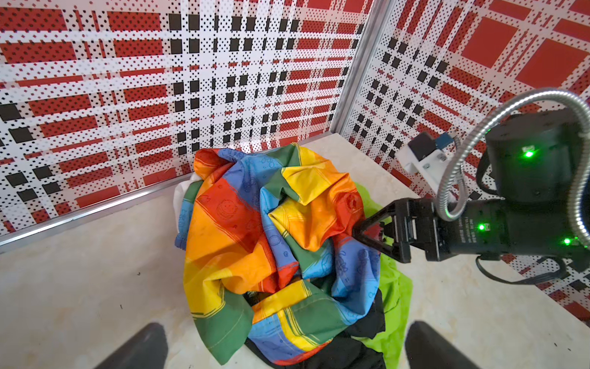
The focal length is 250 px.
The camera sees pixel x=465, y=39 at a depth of 562 mm.
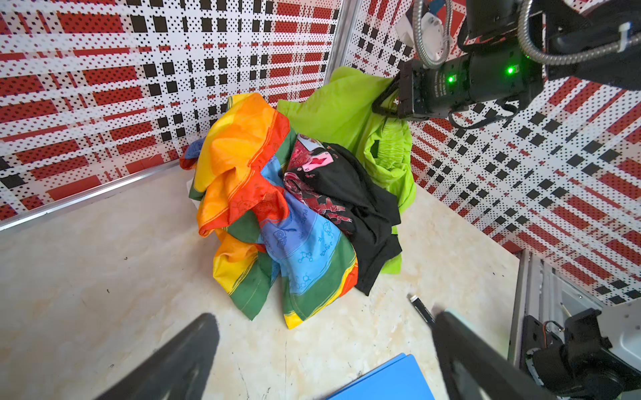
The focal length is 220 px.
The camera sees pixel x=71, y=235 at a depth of 351 mm.
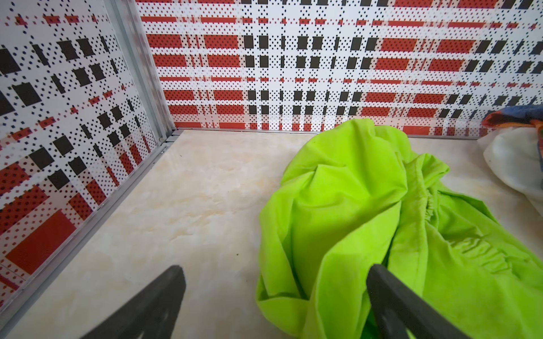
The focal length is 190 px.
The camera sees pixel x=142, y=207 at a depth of 274 mm.
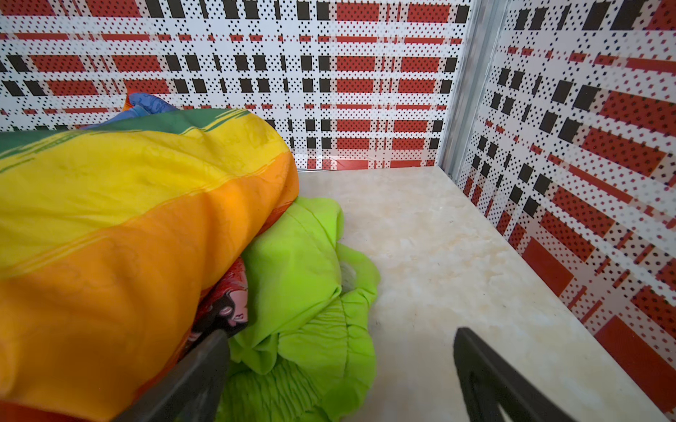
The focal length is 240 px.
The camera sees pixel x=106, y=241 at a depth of 97 mm.
